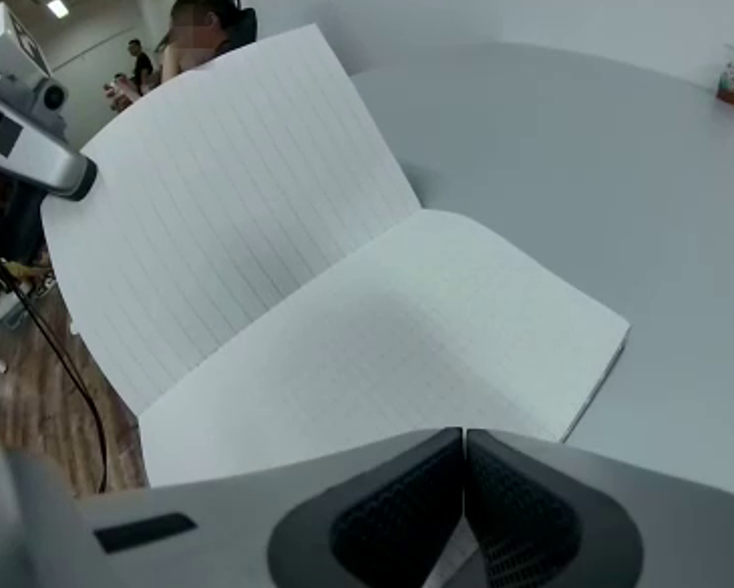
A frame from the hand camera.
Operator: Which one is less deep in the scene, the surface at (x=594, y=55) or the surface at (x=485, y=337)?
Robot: The surface at (x=485, y=337)
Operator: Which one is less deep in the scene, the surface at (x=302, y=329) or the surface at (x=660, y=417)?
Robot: The surface at (x=660, y=417)
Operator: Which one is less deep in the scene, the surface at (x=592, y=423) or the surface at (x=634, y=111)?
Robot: The surface at (x=592, y=423)
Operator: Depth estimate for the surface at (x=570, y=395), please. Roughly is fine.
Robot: 98 millimeters
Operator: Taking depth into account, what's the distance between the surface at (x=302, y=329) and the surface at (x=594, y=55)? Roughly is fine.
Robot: 934 millimeters
